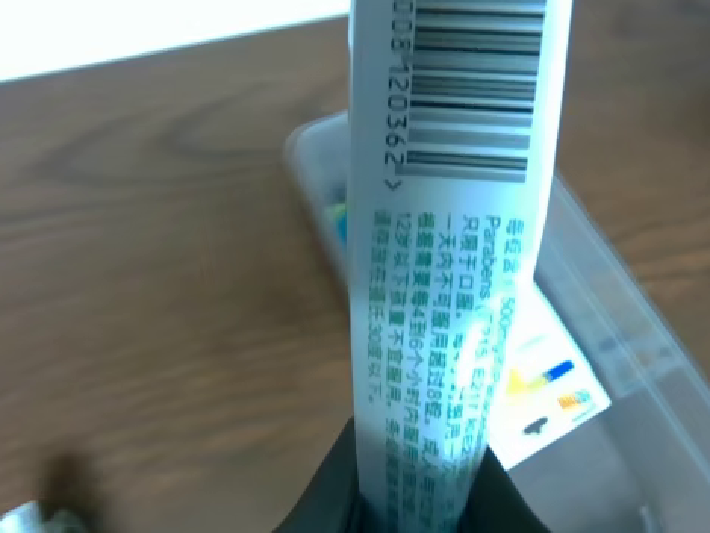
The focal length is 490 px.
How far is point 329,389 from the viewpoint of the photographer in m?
0.321

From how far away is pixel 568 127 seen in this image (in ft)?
1.356

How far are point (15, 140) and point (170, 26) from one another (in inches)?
5.92

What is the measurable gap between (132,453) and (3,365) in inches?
4.10

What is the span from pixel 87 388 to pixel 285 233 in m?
0.162

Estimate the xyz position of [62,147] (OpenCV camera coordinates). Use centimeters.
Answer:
(-22.6, -9.2, 40.1)

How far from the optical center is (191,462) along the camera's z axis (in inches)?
11.97

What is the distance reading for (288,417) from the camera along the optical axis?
31.5 centimetres

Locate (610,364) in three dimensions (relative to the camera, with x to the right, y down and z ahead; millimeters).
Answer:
(178, 68, 327)

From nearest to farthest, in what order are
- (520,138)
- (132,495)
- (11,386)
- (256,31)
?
1. (520,138)
2. (132,495)
3. (11,386)
4. (256,31)

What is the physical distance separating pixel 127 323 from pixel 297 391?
124mm

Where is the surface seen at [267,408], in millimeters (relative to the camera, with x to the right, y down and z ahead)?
(-55, 90, 317)

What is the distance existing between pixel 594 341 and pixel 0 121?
1.587ft

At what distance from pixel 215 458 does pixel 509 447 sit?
0.175m

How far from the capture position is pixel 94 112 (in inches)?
16.35

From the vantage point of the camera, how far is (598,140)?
408 mm

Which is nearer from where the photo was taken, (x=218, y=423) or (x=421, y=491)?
(x=421, y=491)

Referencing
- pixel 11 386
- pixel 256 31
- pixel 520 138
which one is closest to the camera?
pixel 520 138

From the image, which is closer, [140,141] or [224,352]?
[224,352]

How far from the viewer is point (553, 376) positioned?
289 millimetres

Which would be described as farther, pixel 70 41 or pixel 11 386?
pixel 70 41

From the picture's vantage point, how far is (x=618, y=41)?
0.460 metres

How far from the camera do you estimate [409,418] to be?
58 millimetres
